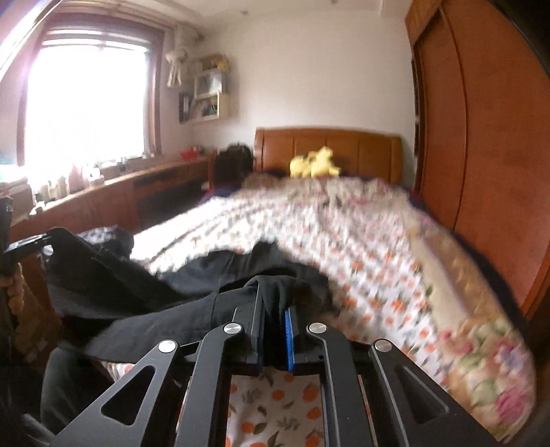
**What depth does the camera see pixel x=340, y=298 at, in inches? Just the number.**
19.8

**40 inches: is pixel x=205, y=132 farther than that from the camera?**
yep

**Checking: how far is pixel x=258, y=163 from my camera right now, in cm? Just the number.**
211.9

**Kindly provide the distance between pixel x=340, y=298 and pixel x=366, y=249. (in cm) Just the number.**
29.9

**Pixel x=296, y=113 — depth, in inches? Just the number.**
75.5

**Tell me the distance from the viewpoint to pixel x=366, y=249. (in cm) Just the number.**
72.4

